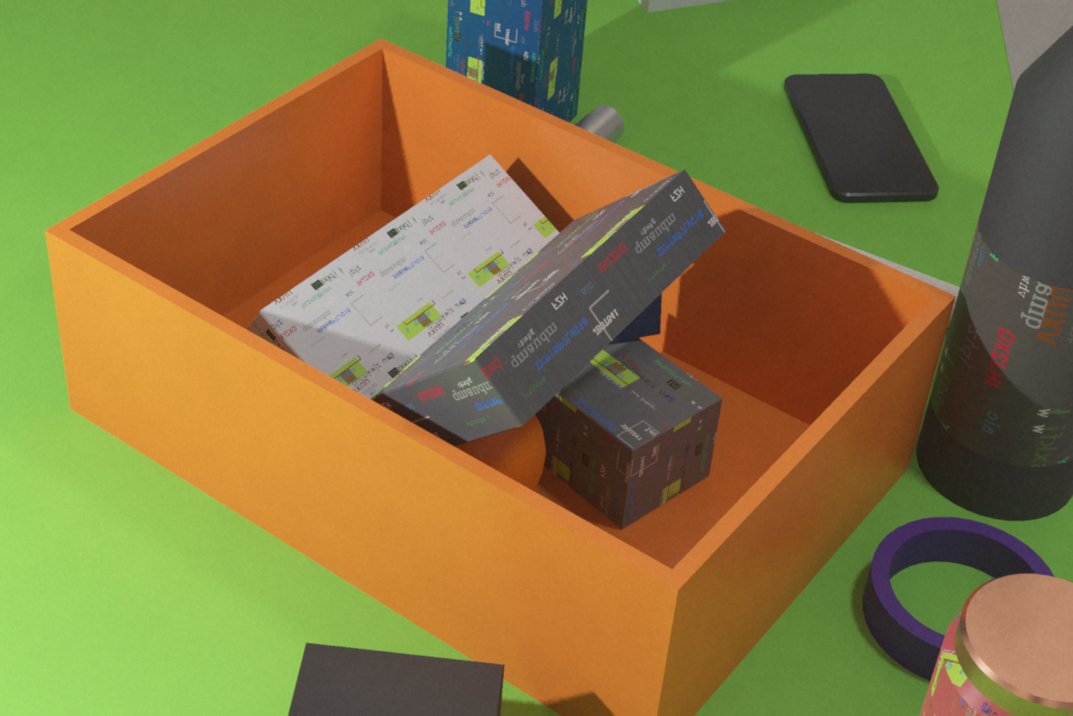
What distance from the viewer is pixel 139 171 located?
1.139 metres

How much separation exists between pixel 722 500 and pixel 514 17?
1.174 feet

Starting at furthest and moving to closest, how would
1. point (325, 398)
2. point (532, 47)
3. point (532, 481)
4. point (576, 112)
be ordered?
point (576, 112)
point (532, 47)
point (532, 481)
point (325, 398)

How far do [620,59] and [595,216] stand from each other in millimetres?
424

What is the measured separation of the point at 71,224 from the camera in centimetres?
89.0

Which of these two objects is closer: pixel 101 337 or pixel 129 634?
pixel 129 634

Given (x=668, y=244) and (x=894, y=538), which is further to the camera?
(x=894, y=538)

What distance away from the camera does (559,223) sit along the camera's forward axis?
3.365 ft

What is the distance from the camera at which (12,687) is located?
0.814 meters

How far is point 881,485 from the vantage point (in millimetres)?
933

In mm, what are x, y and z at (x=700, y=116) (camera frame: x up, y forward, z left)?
(170, 1234, -115)

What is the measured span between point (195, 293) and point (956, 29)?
664mm

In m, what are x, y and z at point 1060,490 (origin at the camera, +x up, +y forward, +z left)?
(-0.071, 0.935, -0.278)

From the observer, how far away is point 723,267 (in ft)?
3.168

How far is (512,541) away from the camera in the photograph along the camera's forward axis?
0.776 meters

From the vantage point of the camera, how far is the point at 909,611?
0.886 m

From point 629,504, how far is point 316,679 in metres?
0.213
